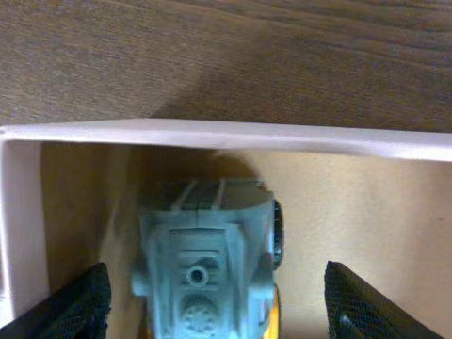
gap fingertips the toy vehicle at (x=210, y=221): 0.020m
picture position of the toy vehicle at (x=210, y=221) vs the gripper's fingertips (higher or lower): higher
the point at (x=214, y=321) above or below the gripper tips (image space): below
